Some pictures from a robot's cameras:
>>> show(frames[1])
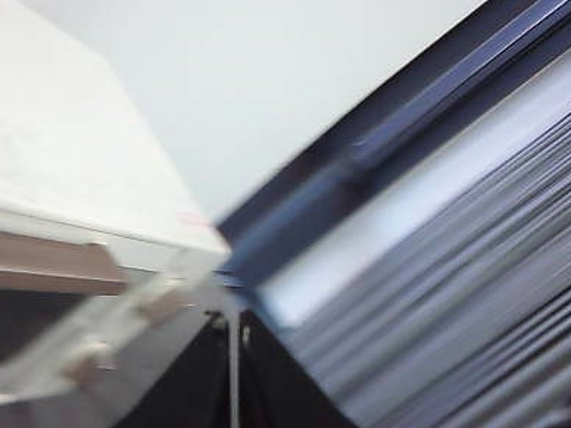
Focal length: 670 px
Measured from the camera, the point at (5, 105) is 323mm away.
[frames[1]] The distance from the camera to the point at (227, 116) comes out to 1301mm.
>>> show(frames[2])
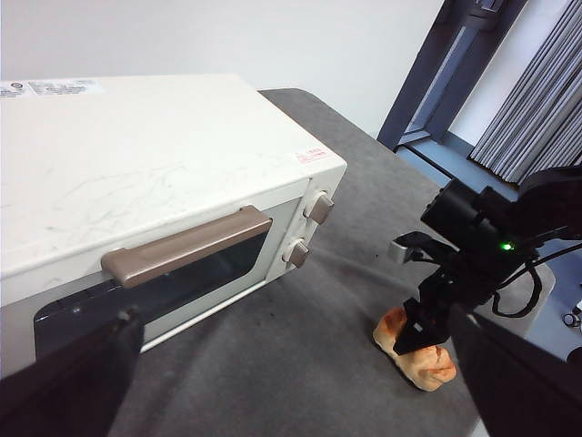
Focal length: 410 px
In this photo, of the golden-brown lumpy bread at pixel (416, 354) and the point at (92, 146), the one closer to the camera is the point at (92, 146).
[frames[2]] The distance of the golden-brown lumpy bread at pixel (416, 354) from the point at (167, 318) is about 291mm.
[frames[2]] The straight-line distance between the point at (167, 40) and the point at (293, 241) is 504mm.
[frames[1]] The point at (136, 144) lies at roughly 465mm from the camera.
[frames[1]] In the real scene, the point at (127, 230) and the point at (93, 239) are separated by 24mm, point to point.
